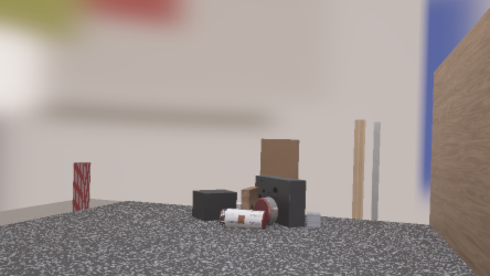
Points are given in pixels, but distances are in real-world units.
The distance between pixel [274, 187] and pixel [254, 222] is 17.6 cm.
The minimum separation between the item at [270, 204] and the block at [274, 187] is 2.4 cm.
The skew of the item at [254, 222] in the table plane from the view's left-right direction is 17°.
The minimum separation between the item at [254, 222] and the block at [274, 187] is 6.7 cm.
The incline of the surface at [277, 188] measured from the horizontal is 85°.
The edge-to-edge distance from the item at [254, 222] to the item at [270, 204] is 1.0 cm.
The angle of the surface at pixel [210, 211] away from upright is 0°.
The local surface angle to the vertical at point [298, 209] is 0°.
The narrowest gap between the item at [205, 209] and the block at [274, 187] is 8.4 cm.
